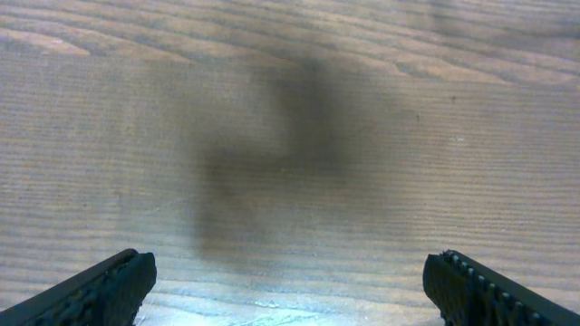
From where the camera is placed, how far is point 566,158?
0.241 metres

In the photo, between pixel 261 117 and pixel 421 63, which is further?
pixel 421 63

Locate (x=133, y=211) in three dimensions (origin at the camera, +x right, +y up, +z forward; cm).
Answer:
(-10.7, -3.2, 19.7)

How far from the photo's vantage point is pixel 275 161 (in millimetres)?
215

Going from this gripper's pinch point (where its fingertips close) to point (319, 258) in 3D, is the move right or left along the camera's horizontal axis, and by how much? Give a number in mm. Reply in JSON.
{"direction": "right", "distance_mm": 20}

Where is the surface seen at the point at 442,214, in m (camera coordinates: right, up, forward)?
(0.113, -0.038, 0.219)

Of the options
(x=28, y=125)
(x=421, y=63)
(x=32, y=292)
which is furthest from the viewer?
(x=421, y=63)

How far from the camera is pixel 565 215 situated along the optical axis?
230 millimetres

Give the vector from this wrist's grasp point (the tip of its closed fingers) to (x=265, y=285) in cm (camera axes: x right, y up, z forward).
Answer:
(-1.7, -4.8, 10.0)

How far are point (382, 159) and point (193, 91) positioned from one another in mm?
152

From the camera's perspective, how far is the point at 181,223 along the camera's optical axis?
0.651 ft

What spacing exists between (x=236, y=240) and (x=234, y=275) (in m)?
0.023

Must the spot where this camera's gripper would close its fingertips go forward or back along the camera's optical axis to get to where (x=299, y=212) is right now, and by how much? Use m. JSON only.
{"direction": "forward", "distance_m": 0.113}

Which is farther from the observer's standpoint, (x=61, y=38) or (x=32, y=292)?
(x=61, y=38)

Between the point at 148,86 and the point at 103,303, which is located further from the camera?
the point at 148,86

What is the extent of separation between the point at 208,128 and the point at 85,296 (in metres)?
0.160

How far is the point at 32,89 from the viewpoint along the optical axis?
20.7 cm

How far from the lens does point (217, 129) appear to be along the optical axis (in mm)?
215

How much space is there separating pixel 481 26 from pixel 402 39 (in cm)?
7.9

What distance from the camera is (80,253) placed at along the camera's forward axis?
7.39 inches

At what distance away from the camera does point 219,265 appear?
0.195 meters

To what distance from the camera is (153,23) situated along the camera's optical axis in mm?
229

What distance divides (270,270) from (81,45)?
0.710 feet

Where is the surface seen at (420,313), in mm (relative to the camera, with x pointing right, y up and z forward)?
(89, -104, 202)

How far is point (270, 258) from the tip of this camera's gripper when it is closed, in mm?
110

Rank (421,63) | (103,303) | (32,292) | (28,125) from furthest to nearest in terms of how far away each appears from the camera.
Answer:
(421,63) → (28,125) → (32,292) → (103,303)

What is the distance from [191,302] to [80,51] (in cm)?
19.9
